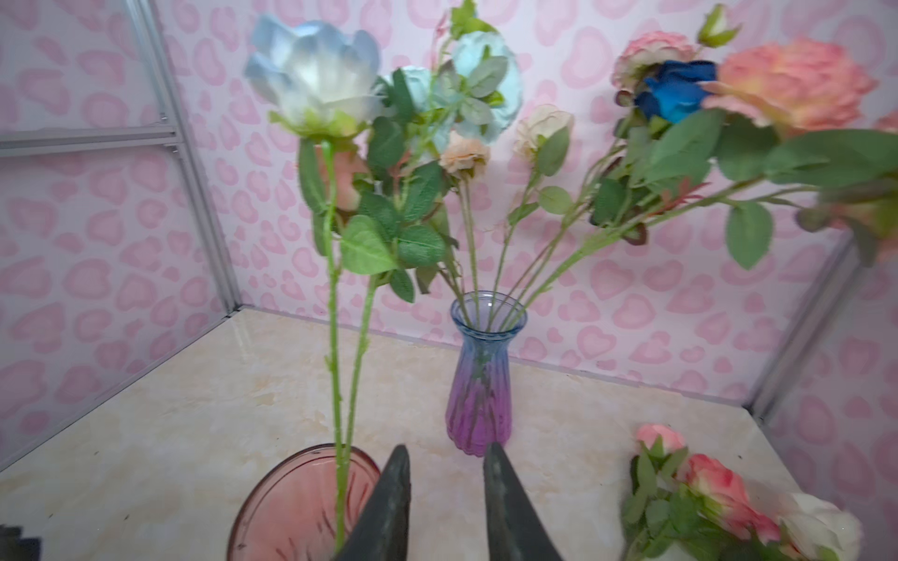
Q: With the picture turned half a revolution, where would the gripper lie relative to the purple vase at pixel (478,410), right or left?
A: right
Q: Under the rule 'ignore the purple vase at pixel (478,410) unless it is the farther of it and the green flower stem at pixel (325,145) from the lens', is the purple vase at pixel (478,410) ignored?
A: no
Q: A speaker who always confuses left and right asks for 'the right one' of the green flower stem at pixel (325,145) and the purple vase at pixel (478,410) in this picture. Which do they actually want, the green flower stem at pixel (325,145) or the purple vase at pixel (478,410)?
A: the green flower stem
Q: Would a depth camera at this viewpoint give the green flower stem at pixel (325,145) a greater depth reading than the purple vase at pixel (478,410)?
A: no
